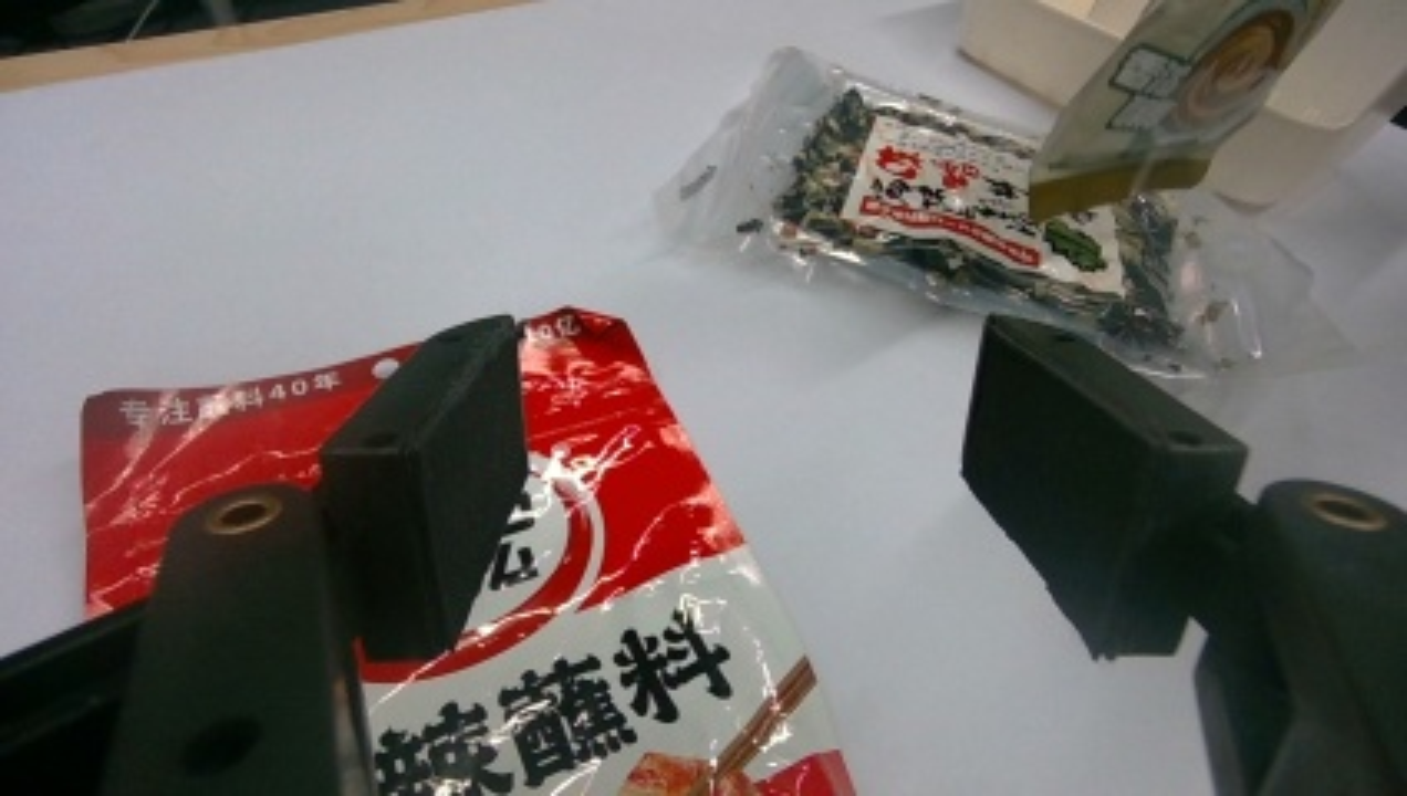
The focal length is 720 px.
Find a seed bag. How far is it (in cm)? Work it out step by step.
Location: (851, 174)
Edge pixels: (713, 136), (1245, 289)
Size in pixels = √((1245 − 713)² + (289 − 136)²) = 554 px
True size ≈ 24.7 cm
Distance from the camera = focal length × true size ÷ size in pixels = 720 × 24.7 ÷ 554 = 32.1 cm
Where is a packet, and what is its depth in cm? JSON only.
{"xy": [628, 631], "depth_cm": 18.3}
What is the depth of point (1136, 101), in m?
0.20
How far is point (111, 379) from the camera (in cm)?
22.0
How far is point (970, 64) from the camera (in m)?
0.46
